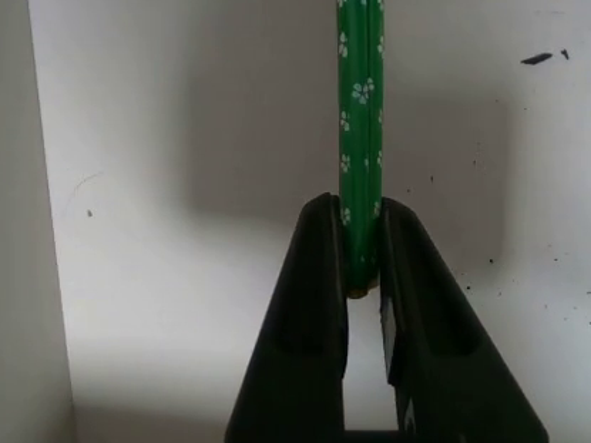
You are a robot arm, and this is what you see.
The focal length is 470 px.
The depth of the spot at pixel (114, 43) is 0.143 m.
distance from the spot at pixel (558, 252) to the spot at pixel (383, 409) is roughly 0.074 m
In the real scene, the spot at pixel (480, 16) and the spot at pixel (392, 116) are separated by 0.035 m, point to point.
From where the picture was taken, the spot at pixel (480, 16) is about 0.124 m away.
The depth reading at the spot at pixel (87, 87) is 0.147 m.
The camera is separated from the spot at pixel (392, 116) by 0.133 m.
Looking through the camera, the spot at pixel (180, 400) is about 0.171 m away.
